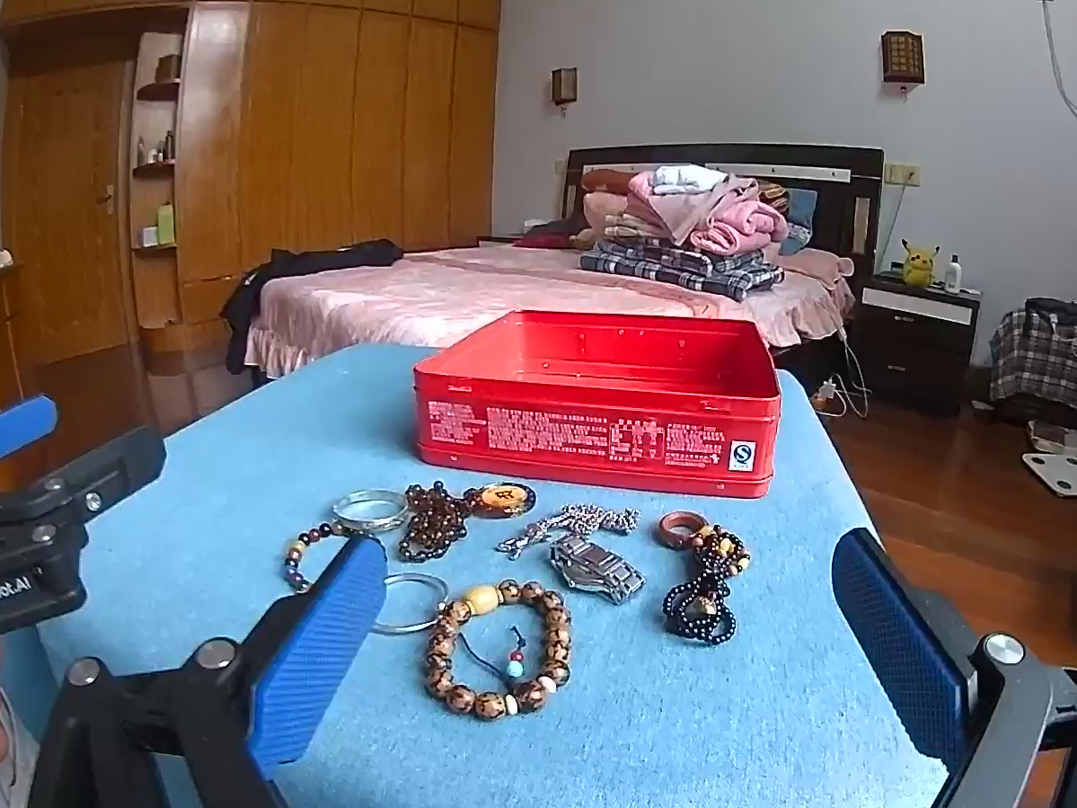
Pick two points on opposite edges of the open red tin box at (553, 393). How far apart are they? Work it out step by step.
Physical size ~ 24.0 cm
Edge pixels: (413, 385), (781, 408)
Apparent size = sqrt((781 - 413)**2 + (408 - 385)**2) = 369 px
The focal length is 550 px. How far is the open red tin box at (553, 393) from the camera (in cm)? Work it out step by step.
Distance from the camera = focal length * physical size / apparent size = 550 * 24.0 / 369 = 35.8 cm
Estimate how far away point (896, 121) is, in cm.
206.8
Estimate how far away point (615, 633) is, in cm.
22.6
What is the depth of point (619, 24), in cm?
291.0
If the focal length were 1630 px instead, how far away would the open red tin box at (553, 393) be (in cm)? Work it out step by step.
Distance from the camera = focal length * physical size / apparent size = 1630 * 24.0 / 369 = 106.0 cm
